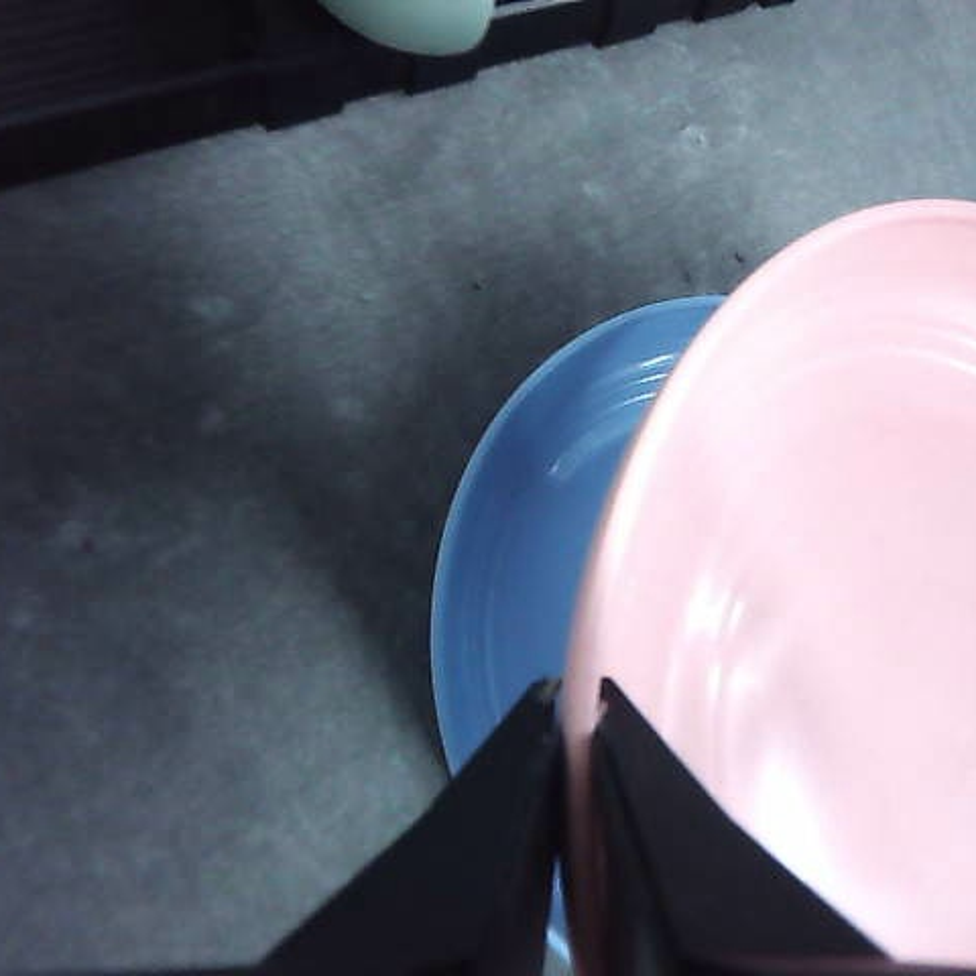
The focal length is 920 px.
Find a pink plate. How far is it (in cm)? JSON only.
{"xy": [895, 584], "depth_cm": 19.5}
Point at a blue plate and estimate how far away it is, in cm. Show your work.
Position in the image: (543, 466)
Opposite edges: (442, 738), (623, 314)
Size in the image = √((623 − 442)² + (738 − 314)²) = 461 px
Actual size ≈ 11.5 cm
Depth = focal length × actual size ÷ size in the image = 920 × 11.5 ÷ 461 = 23.0 cm
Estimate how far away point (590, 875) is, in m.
0.103
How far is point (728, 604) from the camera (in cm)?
17.7
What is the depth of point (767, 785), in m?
0.175
